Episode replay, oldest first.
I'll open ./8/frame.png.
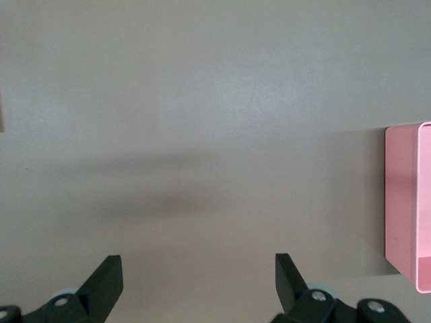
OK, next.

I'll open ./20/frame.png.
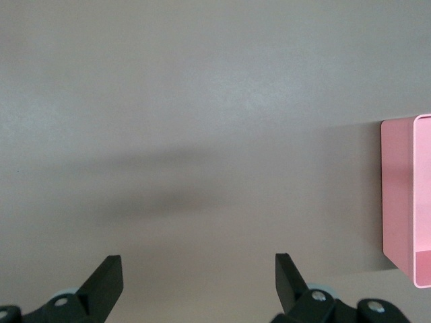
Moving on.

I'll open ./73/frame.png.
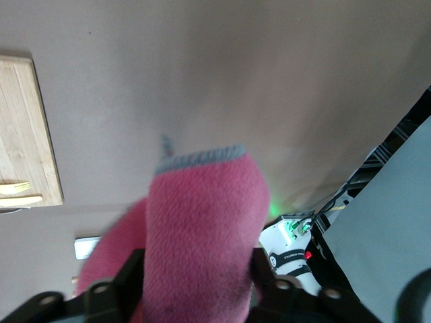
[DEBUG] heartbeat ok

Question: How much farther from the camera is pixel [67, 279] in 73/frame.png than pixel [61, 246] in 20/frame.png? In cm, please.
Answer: 29.0 cm

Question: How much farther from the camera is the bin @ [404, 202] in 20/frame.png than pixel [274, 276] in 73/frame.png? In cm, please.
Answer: 35.9 cm

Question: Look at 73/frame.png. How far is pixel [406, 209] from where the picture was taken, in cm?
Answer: 66.5 cm

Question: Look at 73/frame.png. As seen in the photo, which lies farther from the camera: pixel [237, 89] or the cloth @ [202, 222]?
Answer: Pixel [237, 89]

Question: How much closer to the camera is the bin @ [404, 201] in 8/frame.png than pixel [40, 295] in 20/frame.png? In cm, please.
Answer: 7.6 cm

